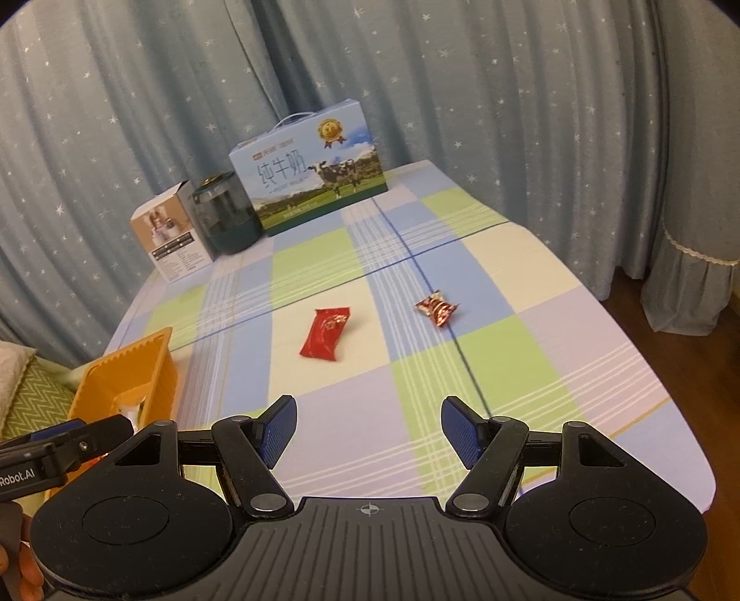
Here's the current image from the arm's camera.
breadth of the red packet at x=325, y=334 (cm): 4
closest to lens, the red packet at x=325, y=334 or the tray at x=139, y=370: red packet
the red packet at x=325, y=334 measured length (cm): 6
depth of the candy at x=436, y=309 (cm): 38
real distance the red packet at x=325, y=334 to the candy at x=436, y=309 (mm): 129
